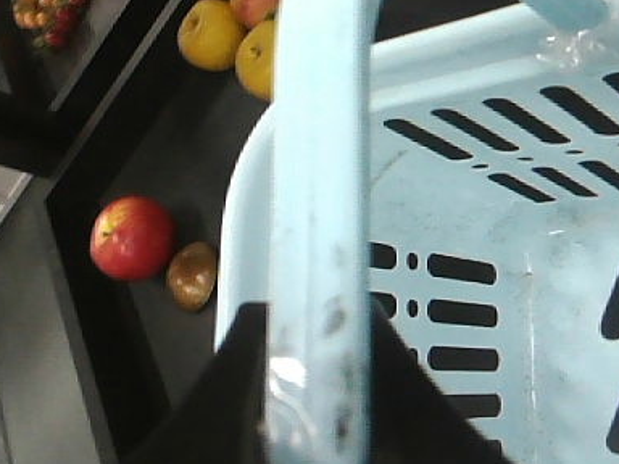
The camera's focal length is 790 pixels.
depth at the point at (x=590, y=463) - 30.1 cm
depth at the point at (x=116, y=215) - 86.9 cm
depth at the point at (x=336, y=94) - 9.0 cm
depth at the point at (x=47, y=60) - 127.1 cm
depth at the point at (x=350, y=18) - 9.1 cm
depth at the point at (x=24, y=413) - 238.6 cm
